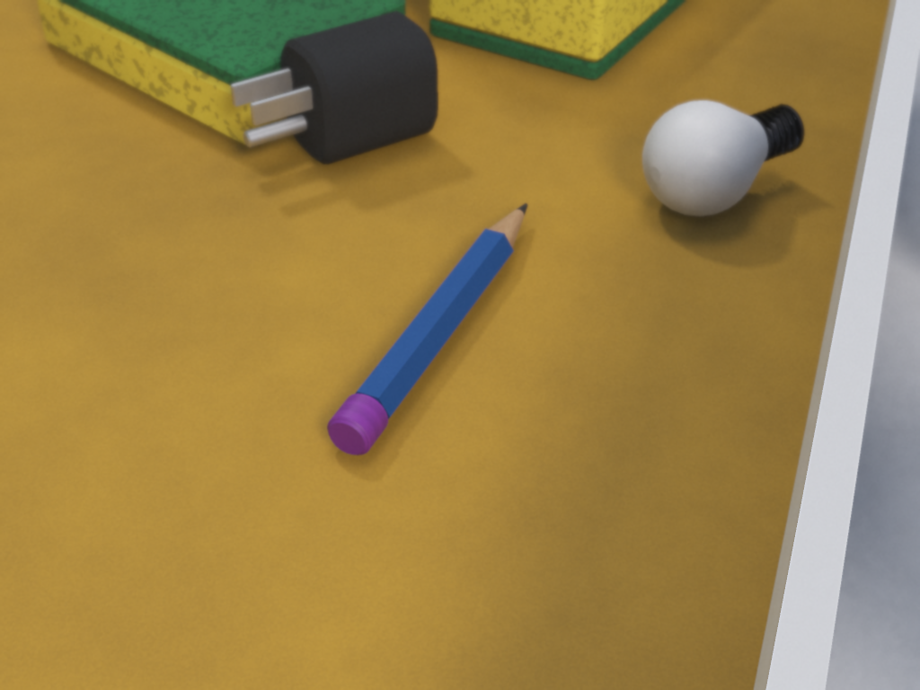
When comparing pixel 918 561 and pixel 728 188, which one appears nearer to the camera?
pixel 918 561

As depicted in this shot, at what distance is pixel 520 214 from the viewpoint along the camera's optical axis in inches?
13.87

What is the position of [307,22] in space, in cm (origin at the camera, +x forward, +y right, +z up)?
(40.0, -4.6, 9.8)

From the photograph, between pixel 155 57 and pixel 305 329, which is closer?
pixel 305 329

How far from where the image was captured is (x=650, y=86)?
0.422m

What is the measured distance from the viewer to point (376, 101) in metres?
0.372

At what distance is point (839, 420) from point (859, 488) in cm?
9.7

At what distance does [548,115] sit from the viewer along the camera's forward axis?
40.7 cm

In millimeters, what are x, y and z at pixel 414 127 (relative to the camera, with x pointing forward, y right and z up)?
(385, -13, 64)

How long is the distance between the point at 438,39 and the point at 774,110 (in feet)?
0.430

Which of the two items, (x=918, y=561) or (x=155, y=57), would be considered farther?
(x=155, y=57)

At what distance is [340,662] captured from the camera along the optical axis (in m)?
0.247

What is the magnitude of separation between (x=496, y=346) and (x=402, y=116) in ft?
0.305

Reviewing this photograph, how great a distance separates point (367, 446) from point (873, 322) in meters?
0.119

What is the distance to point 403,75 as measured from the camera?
373mm

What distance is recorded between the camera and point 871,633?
0.816ft

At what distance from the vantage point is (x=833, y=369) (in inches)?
7.76
